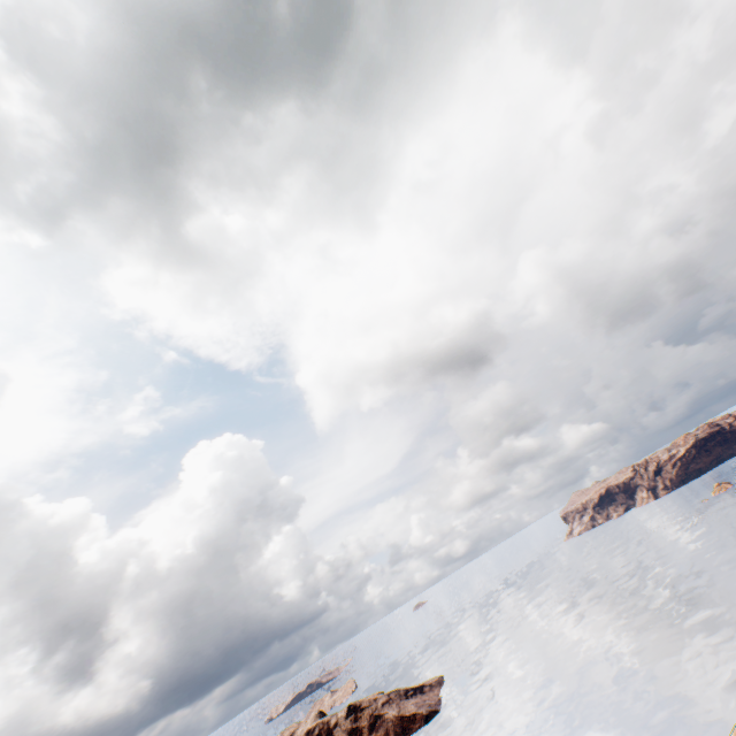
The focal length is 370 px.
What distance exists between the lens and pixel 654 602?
72000 mm

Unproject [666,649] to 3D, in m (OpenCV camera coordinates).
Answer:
(45.24, 42.62, 55.78)

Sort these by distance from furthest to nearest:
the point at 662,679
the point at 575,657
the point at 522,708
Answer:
1. the point at 575,657
2. the point at 522,708
3. the point at 662,679

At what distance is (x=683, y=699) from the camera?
4447cm

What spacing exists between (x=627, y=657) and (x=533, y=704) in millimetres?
17821

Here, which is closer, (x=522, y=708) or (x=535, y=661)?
(x=522, y=708)

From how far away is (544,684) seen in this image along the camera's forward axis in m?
67.1

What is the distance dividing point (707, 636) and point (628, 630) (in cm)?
1765

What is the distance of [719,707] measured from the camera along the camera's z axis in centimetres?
4041

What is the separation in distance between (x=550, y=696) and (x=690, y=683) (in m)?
24.7

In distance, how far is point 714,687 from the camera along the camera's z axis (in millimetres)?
43469

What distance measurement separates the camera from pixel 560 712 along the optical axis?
56500 mm

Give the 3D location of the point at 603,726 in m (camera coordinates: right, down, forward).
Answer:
(30.83, 46.97, 48.25)

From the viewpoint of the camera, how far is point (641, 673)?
5388 cm

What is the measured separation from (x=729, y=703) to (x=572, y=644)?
135 ft

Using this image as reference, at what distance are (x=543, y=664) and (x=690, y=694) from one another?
37.0m

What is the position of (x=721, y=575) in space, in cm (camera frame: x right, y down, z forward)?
(6390, 3751, 6650)

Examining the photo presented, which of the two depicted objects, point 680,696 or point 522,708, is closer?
point 680,696

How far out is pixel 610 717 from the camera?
49.1 m

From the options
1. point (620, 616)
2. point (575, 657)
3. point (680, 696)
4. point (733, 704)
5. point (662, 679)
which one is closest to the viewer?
point (733, 704)

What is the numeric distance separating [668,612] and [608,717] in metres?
26.8

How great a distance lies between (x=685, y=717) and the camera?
41.9 metres
